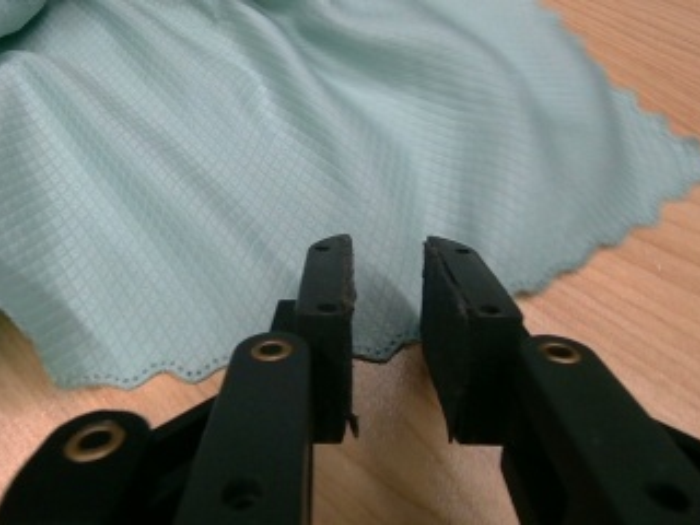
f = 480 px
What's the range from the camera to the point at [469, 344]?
Maybe 2.8 inches.
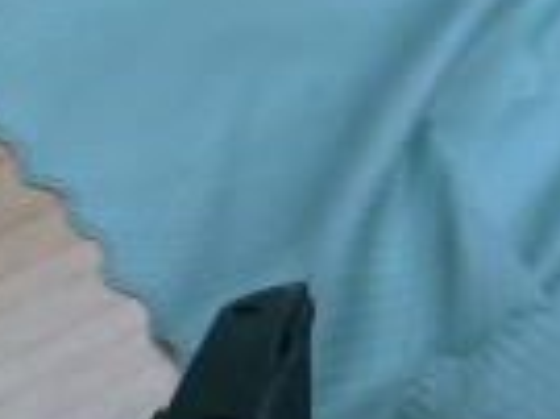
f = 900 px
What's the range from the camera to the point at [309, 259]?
Maybe 6.7 inches.
